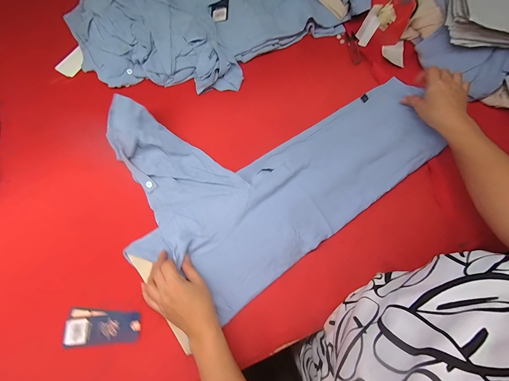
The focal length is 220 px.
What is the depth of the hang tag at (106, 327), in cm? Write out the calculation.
Edges: (64, 328), (141, 328)
Real size ~ 12.9 cm
Apparent size = 141 - 64 = 77 px
Distance from the camera = focal length * real size / apparent size = 220 * 12.9 / 77 = 36.9 cm
